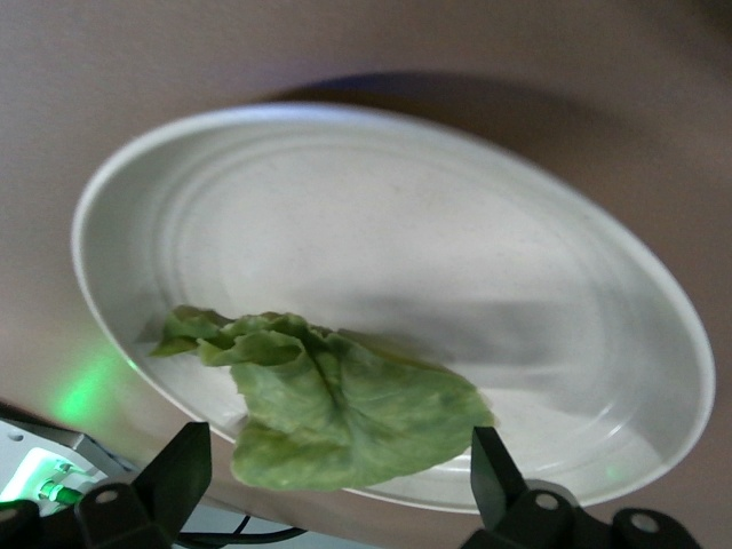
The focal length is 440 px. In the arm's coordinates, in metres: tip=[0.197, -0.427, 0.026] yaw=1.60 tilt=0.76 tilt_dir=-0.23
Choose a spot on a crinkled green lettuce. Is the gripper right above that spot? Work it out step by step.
Crinkled green lettuce: pixel (332, 400)
Where the gripper would land: (353, 405)
Error right in the image ≈ -0.008 m
Error up in the image ≈ 0.001 m
Image right, in the arm's axes = (cos(yaw), sin(yaw)) = (cos(1.60), sin(1.60)) = (-0.029, 1.000)
Image up, in the arm's axes = (-sin(yaw), cos(yaw)) = (-1.000, -0.029)
Move = error right × image right + error up × image up = -0.008 × (-0.029, 1.000) + 0.001 × (-1.000, -0.029) = (-0.001, -0.008) m
Goal = tip + move = (0.197, -0.427) + (-0.001, -0.008) = (0.196, -0.435) m
Distance to move = √((-0.001)² + (-0.008)²) = 0.008 m
Lined up (within 0.02 m)? 0.008 < 0.02, so yes
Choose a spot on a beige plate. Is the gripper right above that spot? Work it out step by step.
Beige plate: pixel (515, 263)
Where the gripper would land: (353, 405)
Error right in the image ≈ 0.045 m
Error up in the image ≈ 0.079 m
Image right, in the arm's axes = (cos(yaw), sin(yaw)) = (cos(1.60), sin(1.60)) = (-0.029, 1.000)
Image up, in the arm's axes = (-sin(yaw), cos(yaw)) = (-1.000, -0.029)
Move = error right × image right + error up × image up = 0.045 × (-0.029, 1.000) + 0.079 × (-1.000, -0.029) = (-0.080, 0.043) m
Goal = tip + move = (0.197, -0.427) + (-0.080, 0.043) = (0.117, -0.384) m
Distance to move = √((-0.080)² + 0.043²) = 0.091 m
Lined up (within 0.02 m)? 0.091 ≥ 0.02, so no
